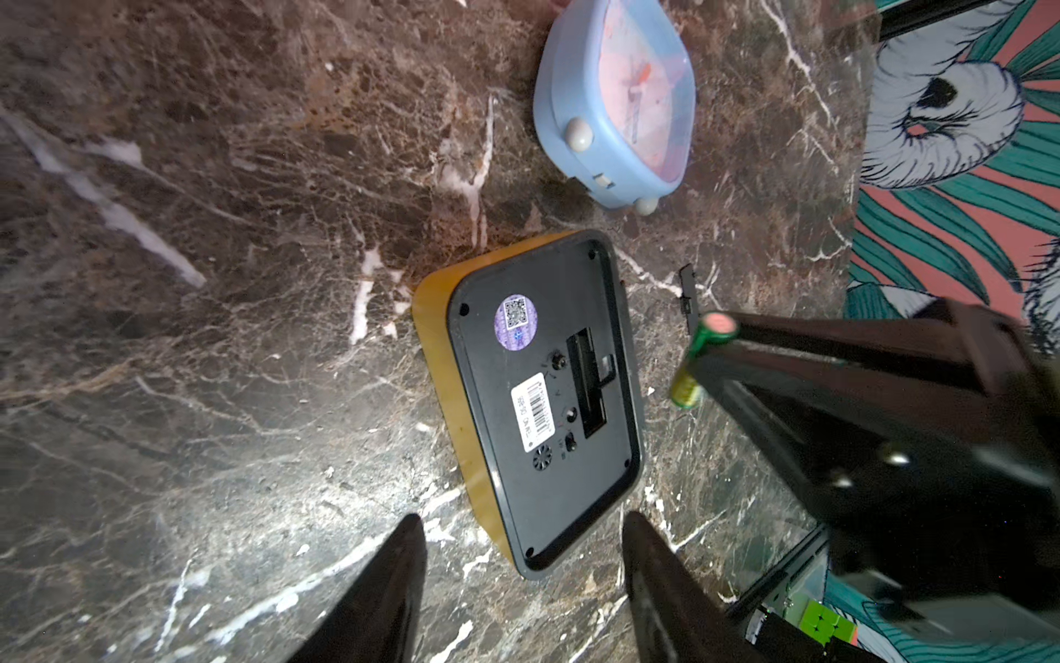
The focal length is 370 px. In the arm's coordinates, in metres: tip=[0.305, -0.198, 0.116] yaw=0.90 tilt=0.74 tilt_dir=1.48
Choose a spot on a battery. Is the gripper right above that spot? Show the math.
Battery: pixel (686, 390)
Where the gripper would land: (391, 421)
Gap right in the picture: about 0.103 m
Gap up in the picture: about 0.015 m
Picture right, in the arm's axes = (cos(yaw), sin(yaw)) = (cos(0.90), sin(0.90)) = (0.622, 0.783)
Picture up, in the arm's axes = (-sin(yaw), cos(yaw)) = (-0.783, 0.622)
Move = gap right * picture right + gap up * picture up = 0.103 * (0.622, 0.783) + 0.015 * (-0.783, 0.622) = (0.052, 0.090) m
Target = tip + move = (0.305, -0.198) + (0.052, 0.090) = (0.357, -0.108) m
Length of the move = sqrt(0.052^2 + 0.090^2) = 0.104 m
Lined up (within 0.02 m)? 0.104 >= 0.02, so no
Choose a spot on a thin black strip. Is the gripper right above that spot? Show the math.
Thin black strip: pixel (688, 293)
Where the gripper would land: (391, 421)
Gap right in the picture: about 0.242 m
Gap up in the picture: about 0.053 m
Picture right, in the arm's axes = (cos(yaw), sin(yaw)) = (cos(0.90), sin(0.90)) = (0.622, 0.783)
Picture up, in the arm's axes = (-sin(yaw), cos(yaw)) = (-0.783, 0.622)
Move = gap right * picture right + gap up * picture up = 0.242 * (0.622, 0.783) + 0.053 * (-0.783, 0.622) = (0.109, 0.222) m
Target = tip + move = (0.305, -0.198) + (0.109, 0.222) = (0.414, 0.024) m
Length of the move = sqrt(0.109^2 + 0.222^2) = 0.247 m
Lined up (within 0.02 m)? 0.247 >= 0.02, so no
